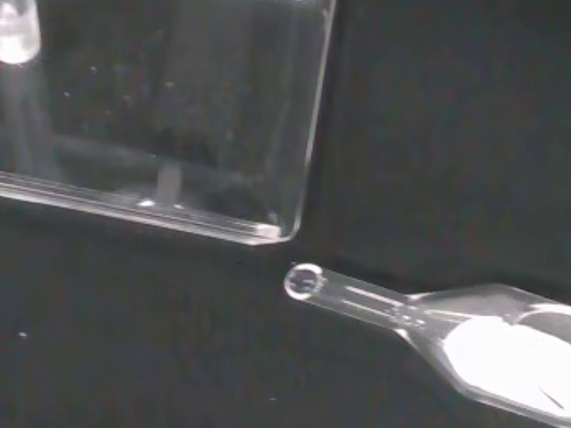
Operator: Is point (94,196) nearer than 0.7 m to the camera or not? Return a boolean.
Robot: true
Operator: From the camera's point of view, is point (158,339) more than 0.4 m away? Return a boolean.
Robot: false
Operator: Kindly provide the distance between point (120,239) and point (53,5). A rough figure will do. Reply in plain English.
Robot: That's roughly 0.08 m.
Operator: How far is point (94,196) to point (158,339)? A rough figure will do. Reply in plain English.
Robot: 0.05 m or so.
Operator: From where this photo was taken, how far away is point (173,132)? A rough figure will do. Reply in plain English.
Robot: That's 0.32 m.
